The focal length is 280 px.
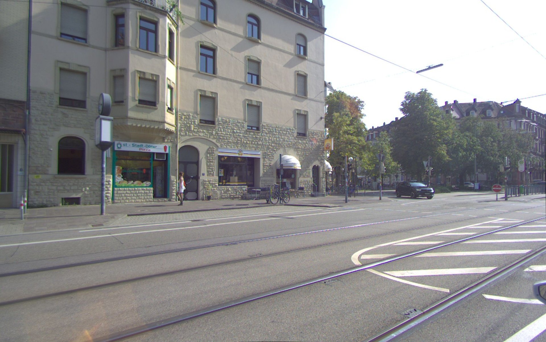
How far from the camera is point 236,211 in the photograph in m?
14.6

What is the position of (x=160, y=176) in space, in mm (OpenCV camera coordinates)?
(-7816, 210, 19071)

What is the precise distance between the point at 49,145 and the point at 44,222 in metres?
6.24

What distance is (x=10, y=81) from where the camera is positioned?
44.9 feet

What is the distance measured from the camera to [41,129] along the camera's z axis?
1434 cm

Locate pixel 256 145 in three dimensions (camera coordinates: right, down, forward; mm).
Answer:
(-1437, -2101, 22120)

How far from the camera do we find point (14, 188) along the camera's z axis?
13.7m

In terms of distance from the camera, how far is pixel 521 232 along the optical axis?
7.66 metres

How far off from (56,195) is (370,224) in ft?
51.0

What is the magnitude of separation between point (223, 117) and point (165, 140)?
4503 millimetres

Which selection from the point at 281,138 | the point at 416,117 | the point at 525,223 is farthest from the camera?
the point at 416,117

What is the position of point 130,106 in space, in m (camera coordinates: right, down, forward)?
(-8.12, -3.62, 15.77)

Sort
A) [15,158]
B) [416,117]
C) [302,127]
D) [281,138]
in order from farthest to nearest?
[416,117]
[302,127]
[281,138]
[15,158]

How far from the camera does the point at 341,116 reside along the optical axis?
33.4m

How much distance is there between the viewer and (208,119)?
65.7ft

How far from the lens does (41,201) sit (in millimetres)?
14233

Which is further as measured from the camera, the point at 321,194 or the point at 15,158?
the point at 321,194

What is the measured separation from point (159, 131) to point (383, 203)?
1513cm

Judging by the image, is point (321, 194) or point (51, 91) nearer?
point (51, 91)

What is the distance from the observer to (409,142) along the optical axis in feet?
121

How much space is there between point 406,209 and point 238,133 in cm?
1254

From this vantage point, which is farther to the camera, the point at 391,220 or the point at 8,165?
the point at 8,165

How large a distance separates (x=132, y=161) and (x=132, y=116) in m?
5.25
